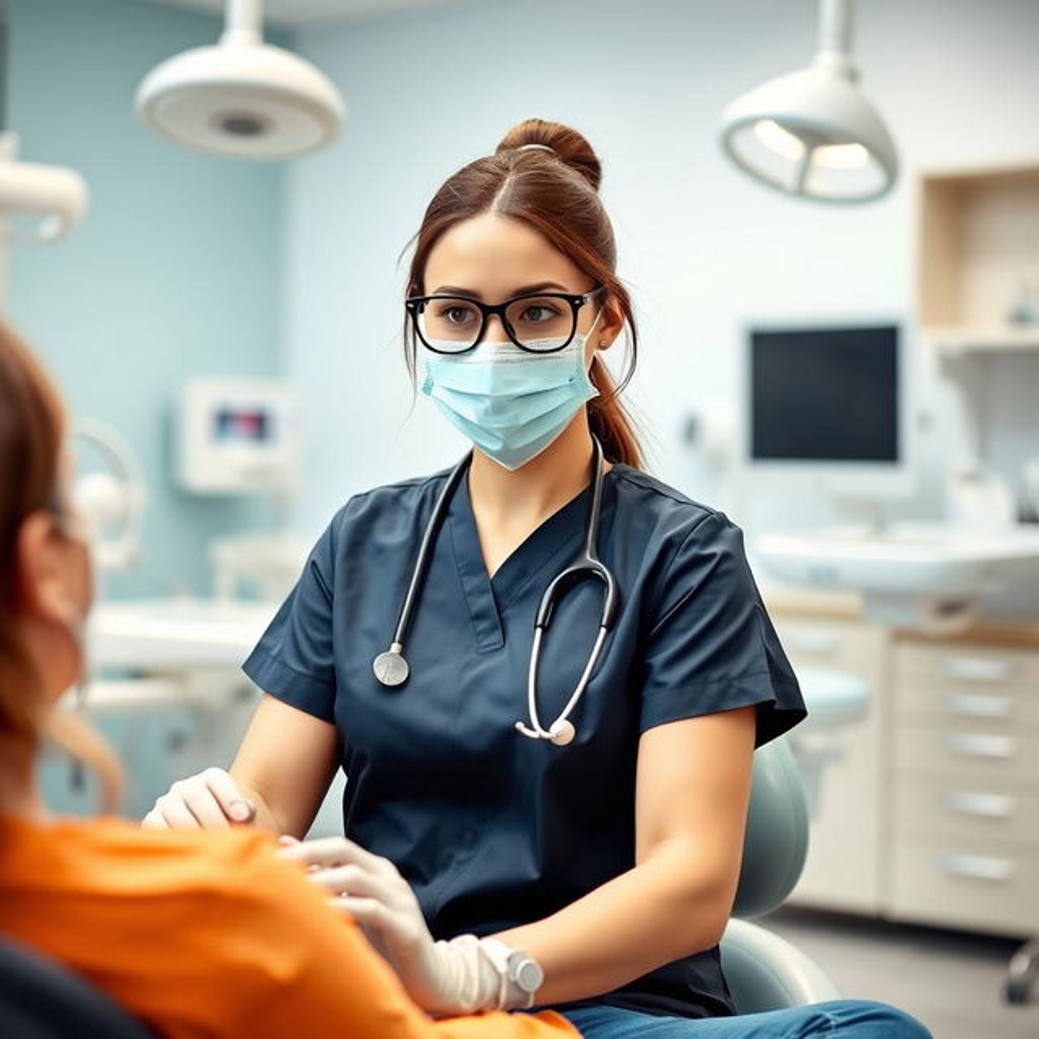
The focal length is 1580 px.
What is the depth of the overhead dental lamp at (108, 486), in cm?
361.3
